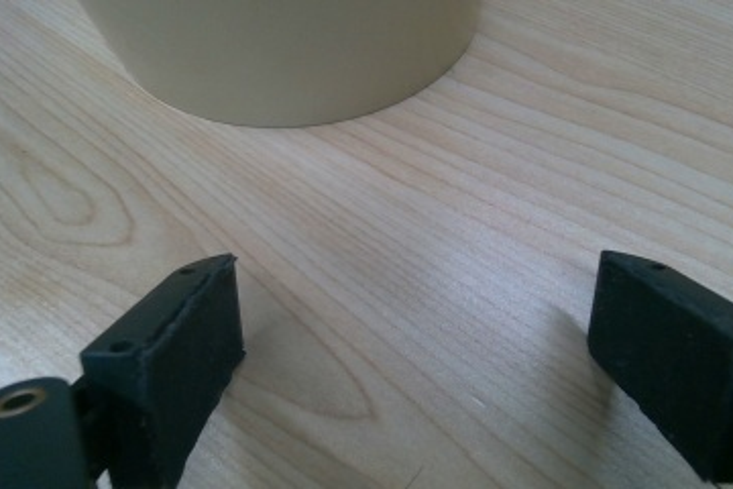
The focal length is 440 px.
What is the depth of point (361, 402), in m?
0.095
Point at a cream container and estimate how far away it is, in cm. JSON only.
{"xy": [294, 62], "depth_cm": 11.3}
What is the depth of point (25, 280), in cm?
10.9
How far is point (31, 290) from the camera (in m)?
0.107
